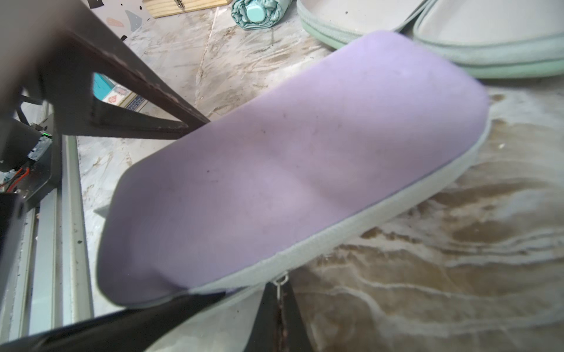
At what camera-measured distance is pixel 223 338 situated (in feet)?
0.326

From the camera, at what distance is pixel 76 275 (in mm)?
160

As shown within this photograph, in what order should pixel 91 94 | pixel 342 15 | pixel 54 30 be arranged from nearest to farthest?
pixel 54 30
pixel 91 94
pixel 342 15

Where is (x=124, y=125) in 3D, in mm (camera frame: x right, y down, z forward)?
(-87, -26, 112)

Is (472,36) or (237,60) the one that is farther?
(237,60)

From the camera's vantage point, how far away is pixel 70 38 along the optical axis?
0.071 m

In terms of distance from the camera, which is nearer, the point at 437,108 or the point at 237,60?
the point at 437,108

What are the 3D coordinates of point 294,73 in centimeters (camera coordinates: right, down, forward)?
(1.5, -8.5, 17.8)

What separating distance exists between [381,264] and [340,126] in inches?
2.44

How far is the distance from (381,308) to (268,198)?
0.066m

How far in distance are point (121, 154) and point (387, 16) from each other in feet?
0.923

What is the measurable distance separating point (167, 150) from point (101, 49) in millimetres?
45

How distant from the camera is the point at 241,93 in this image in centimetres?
19.2

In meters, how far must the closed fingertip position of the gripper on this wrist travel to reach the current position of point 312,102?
0.087

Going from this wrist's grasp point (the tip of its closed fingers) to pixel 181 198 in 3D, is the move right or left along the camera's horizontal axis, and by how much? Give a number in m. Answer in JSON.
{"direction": "left", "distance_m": 0.044}

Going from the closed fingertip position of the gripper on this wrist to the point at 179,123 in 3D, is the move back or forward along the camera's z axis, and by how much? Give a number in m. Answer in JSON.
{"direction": "forward", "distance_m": 0.027}

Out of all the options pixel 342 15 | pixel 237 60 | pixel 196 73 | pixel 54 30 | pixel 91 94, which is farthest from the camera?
pixel 196 73

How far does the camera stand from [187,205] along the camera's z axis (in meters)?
0.086

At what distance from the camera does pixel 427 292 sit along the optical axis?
0.267 feet

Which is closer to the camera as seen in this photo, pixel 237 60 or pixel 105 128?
pixel 105 128

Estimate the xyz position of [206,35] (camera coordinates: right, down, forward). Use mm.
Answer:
(-106, -192, 291)

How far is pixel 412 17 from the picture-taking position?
0.137m

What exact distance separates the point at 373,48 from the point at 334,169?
0.232 ft

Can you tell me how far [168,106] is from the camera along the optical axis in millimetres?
106

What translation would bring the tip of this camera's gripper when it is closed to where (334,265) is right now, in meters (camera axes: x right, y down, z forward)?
(0.027, -0.009, 0.002)

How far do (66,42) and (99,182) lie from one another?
182mm

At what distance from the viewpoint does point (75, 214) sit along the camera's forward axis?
200 millimetres
